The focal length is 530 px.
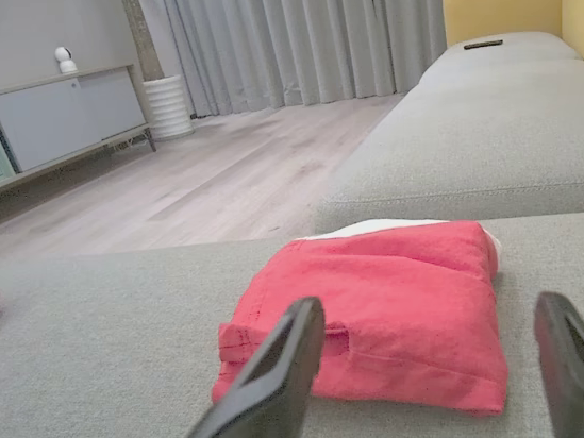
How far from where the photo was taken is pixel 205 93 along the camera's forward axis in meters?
4.48

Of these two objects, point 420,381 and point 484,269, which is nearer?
point 420,381

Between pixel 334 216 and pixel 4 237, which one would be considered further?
pixel 4 237

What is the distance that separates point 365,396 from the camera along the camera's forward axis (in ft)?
0.77

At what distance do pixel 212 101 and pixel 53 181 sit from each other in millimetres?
1610

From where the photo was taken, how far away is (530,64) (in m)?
1.41

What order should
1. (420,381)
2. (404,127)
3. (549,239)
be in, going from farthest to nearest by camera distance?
1. (404,127)
2. (549,239)
3. (420,381)

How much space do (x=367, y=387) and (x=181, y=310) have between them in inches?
8.42

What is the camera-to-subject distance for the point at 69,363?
1.261 ft

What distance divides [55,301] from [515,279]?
0.39 metres

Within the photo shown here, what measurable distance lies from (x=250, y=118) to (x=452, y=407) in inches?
151.40

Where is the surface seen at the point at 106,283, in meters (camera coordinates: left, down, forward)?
(0.160, 0.059, 0.513)

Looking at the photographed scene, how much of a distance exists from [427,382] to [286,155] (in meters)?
2.47

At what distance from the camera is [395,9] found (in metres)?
3.72

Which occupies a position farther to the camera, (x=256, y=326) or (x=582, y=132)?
(x=582, y=132)

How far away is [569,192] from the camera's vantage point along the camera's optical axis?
2.001ft

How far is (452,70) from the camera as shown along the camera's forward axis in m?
1.57

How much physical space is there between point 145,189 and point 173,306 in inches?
88.72

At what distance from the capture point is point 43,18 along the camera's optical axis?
3322 mm

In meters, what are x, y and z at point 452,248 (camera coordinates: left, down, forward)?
(-0.090, 0.016, 0.288)

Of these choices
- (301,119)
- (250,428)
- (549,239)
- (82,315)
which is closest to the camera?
(250,428)

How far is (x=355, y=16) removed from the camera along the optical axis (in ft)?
12.56

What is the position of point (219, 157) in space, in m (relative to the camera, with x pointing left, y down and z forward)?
(0.356, -0.311, 2.933)
